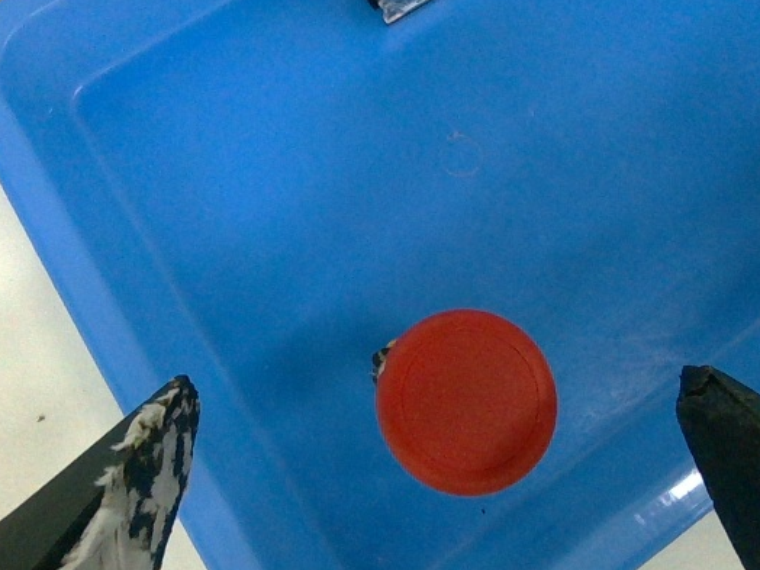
For a two-finger grasp, how wide is the red button?
A: 77mm B: 36mm C: 17mm D: 163mm
B: 36mm
Which of these is closer to the viewer: the red button or the shallow blue plastic box?
A: the red button B: the shallow blue plastic box
A: the red button
